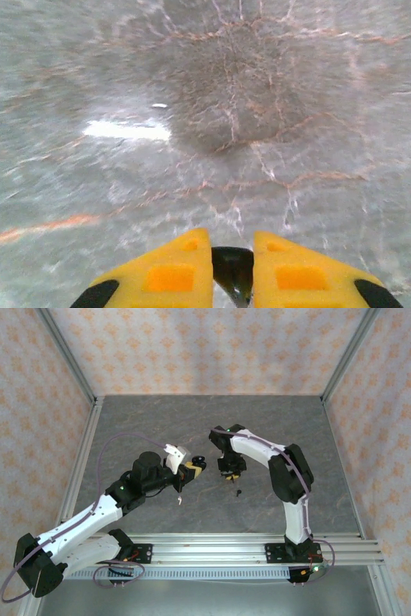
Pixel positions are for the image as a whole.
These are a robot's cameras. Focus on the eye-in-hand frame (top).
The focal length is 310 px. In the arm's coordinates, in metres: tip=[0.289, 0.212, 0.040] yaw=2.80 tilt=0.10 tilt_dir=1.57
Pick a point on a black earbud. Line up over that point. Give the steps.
Black earbud: at (232, 275)
Going straight down, the gripper lands at: (235, 246)
Gap right in the image ≈ 0.000 m
Gap up in the image ≈ -0.002 m
Image right, in the arm's axes = (cos(yaw), sin(yaw)) = (cos(2.80), sin(2.80)) = (-0.942, 0.335)
Image up, in the arm's axes = (-sin(yaw), cos(yaw)) = (-0.335, -0.942)
Move = gap right × image right + gap up × image up = 0.000 × (-0.942, 0.335) + (-0.002) × (-0.335, -0.942) = (0.001, 0.002) m
New position = tip + move = (0.289, 0.212) + (0.001, 0.002) = (0.290, 0.214) m
Distance to move = √(0.001² + 0.002²) = 0.002 m
Lined up to begin with (within 0.02 m)? 0.002 < 0.02, so yes
